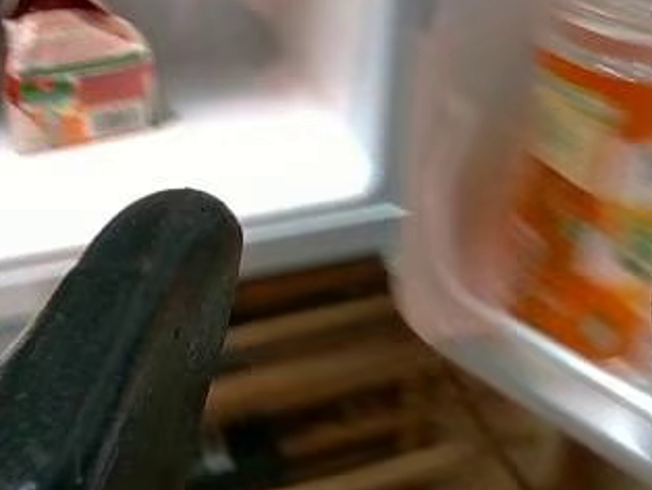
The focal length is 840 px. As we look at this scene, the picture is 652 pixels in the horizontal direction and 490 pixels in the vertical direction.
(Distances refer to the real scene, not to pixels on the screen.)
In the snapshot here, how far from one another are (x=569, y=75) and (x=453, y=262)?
2.87 inches

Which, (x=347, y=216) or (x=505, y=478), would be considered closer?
(x=347, y=216)

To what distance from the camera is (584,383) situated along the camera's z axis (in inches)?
9.44

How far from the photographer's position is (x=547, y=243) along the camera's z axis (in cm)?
23.5

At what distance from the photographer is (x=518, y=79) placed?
9.03 inches

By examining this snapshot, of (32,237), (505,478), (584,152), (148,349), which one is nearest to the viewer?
(148,349)

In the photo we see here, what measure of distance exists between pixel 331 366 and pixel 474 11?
8.30 inches

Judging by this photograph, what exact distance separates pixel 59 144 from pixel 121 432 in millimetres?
394

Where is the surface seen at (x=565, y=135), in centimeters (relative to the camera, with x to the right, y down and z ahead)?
(6.3, -2.8, 21.6)

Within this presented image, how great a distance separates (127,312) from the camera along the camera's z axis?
2.83 inches

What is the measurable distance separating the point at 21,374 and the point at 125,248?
1.8 centimetres

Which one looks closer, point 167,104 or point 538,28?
point 538,28

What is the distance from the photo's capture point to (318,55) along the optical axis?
431 millimetres

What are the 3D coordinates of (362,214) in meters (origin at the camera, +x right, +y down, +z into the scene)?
(0.018, -0.015, 0.403)

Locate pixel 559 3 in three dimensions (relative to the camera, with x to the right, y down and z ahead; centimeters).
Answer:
(5.9, -6.0, 20.4)

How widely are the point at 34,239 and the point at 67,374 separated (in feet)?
1.081

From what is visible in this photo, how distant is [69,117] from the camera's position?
42.9cm

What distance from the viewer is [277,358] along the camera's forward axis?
390mm

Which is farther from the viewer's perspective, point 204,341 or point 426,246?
point 426,246

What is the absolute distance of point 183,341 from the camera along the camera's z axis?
0.264 ft

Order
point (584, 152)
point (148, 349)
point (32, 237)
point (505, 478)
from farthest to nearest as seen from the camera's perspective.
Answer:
point (505, 478)
point (32, 237)
point (584, 152)
point (148, 349)

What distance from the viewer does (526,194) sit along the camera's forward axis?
0.773 feet

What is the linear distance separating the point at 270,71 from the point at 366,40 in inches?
6.15
